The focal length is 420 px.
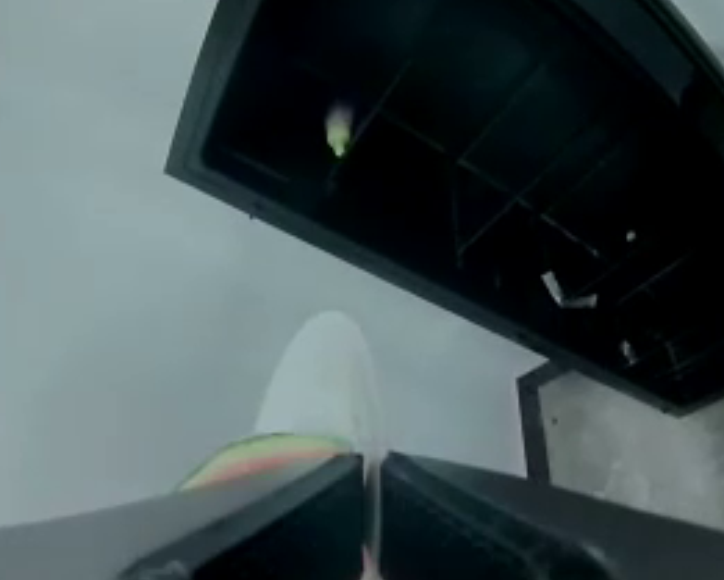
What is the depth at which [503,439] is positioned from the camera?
41.09 inches

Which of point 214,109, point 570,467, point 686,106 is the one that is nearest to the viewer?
point 686,106

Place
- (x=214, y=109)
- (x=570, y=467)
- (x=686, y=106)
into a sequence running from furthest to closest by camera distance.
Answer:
(x=570, y=467), (x=214, y=109), (x=686, y=106)

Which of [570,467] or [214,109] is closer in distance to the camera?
[214,109]

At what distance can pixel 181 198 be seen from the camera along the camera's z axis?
85.8 cm

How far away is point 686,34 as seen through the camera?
0.698ft

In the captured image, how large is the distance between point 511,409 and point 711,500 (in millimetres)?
543

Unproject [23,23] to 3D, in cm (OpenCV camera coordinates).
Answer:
(-65.6, -49.5, 58.7)

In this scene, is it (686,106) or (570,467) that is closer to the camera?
(686,106)

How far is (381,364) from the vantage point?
3.181ft

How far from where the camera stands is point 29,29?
596mm

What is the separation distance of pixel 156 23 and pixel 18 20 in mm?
317

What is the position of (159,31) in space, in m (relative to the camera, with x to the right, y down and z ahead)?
(-0.354, -0.440, 0.610)

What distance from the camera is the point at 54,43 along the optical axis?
622 mm

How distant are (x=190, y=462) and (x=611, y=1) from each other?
812 mm

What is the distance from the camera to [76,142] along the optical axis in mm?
781

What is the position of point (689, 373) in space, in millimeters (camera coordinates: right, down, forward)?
(659, 180, 721)

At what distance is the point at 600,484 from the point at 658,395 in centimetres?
31.4

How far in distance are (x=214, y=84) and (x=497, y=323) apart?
0.45 m

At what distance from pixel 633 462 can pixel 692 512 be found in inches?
6.80

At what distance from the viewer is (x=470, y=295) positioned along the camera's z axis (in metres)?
0.54

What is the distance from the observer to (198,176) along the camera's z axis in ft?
1.40
